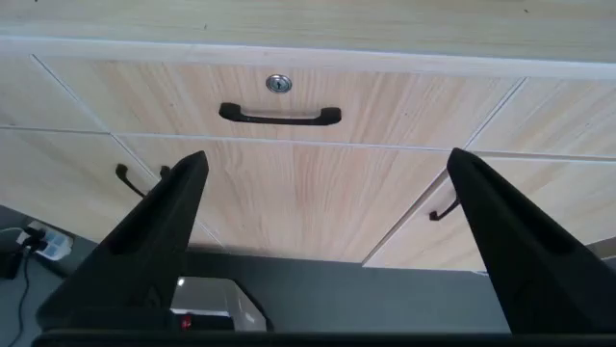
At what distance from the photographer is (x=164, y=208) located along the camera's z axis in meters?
0.091

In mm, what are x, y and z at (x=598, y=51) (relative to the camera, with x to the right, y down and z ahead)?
(267, -110, 284)

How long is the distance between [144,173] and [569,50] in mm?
558

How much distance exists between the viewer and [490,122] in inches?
14.15

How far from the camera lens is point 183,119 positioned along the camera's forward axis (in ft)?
1.178

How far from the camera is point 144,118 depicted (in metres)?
0.360

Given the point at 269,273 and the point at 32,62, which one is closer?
the point at 32,62

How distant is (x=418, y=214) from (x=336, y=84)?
1.335ft

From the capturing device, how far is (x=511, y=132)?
0.374 meters

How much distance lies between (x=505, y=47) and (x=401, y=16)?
0.098 meters

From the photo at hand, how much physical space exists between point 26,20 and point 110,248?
33.0 centimetres

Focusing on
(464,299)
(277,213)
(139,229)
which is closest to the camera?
(139,229)

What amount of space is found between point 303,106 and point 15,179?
1.890 ft

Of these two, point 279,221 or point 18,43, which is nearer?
point 18,43

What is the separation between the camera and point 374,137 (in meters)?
0.388

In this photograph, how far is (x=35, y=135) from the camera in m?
0.409

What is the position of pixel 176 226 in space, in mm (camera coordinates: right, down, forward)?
(-39, 16, 93)

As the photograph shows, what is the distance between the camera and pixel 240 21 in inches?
11.16

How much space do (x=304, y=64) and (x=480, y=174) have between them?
21.1 cm

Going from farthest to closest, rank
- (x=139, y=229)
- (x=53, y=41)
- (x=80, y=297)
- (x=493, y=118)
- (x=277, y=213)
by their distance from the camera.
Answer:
(x=277, y=213) → (x=493, y=118) → (x=53, y=41) → (x=139, y=229) → (x=80, y=297)

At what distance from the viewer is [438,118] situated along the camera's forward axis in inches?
13.82

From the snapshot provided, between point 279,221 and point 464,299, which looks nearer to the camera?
point 279,221

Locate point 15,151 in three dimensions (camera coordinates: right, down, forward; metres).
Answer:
(-0.428, -0.030, 0.457)
